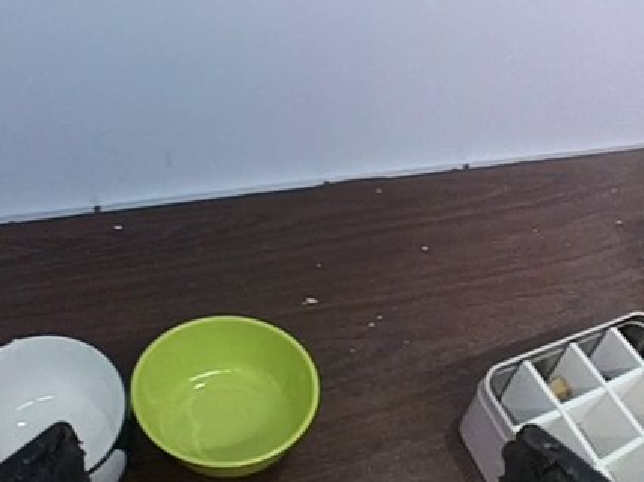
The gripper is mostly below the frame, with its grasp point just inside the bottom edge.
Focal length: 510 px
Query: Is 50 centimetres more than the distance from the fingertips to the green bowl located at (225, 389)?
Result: yep
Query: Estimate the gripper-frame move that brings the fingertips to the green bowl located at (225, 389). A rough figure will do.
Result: Move the gripper 2 inches to the left, 7 inches down and 7 inches forward.
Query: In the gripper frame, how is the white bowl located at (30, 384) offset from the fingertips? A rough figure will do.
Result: In the end effector's own frame, reaching the white bowl located at (30, 384) takes a move of 7 inches to the left, 6 inches down and 6 inches forward.
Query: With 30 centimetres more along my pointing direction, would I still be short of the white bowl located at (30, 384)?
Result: nope
